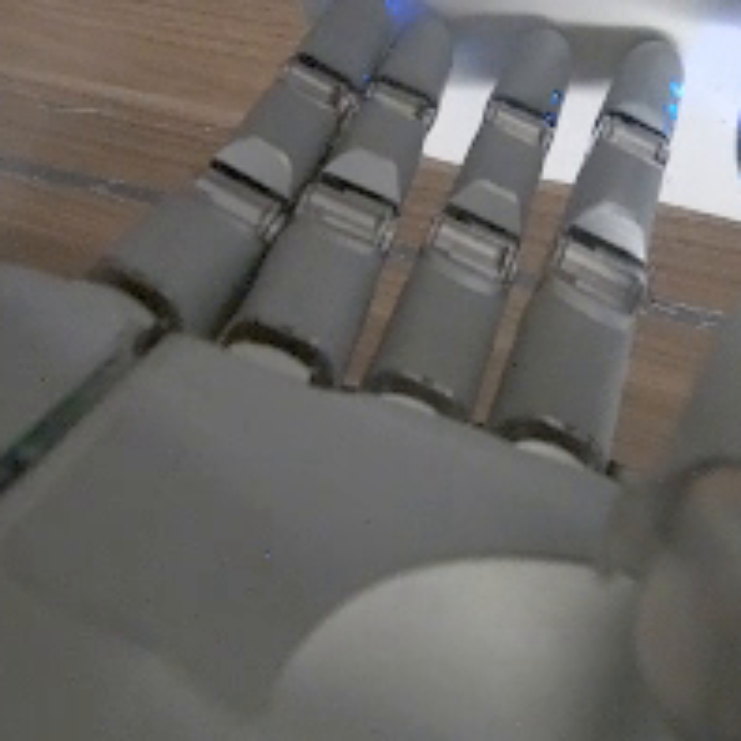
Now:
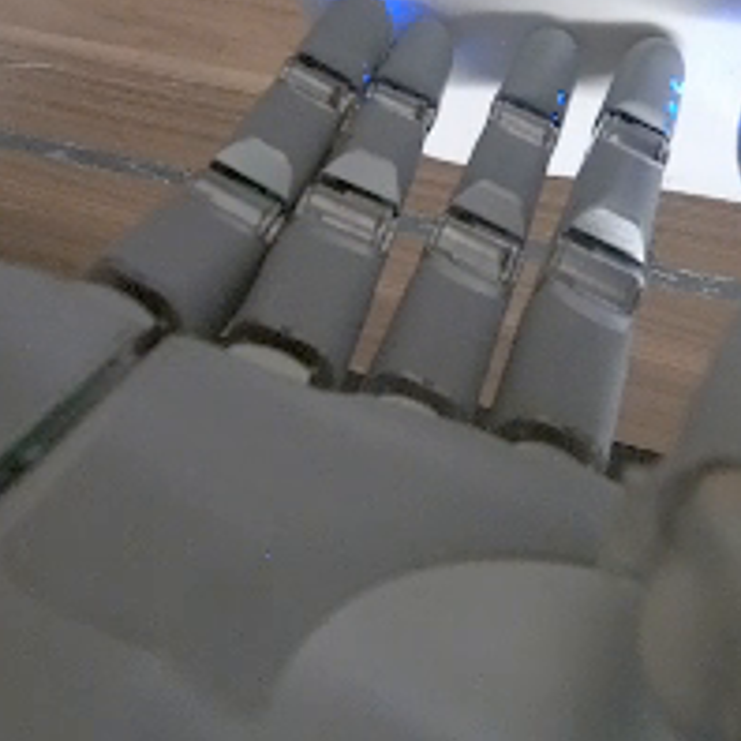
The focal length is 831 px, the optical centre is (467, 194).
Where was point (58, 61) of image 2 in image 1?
[103, 106]
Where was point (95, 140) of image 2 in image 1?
[135, 175]
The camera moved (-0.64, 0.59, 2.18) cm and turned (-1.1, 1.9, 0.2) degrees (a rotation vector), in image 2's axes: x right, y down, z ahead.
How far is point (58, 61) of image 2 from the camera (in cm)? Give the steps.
In image 1: (103, 106)
Lens distortion: small, but non-square pixels can throw off triangulation
Depth ≈ 28.4 cm
